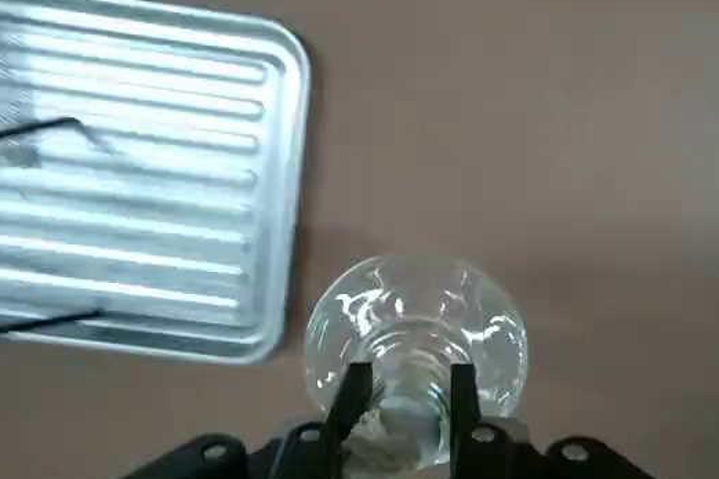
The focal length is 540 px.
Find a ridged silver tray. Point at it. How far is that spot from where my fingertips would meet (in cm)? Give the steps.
Where the fingertips would meet: pixel (412, 392), depth ≈ 15.6 cm
Ridged silver tray: pixel (145, 211), depth ≈ 31.1 cm
Forward = object depth - fingertip depth = 31.1 - 15.6 = 15.5 cm
Right of the fingertips ≈ -16.5 cm
Down from the fingertips ≈ -5.5 cm
Total distance = √(forward² + right² + down²) = √(15.5² + (-16.5)² + (-5.5)²) = 23.3 cm
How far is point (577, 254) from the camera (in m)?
0.324
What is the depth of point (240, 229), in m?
0.314
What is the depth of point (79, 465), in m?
0.330
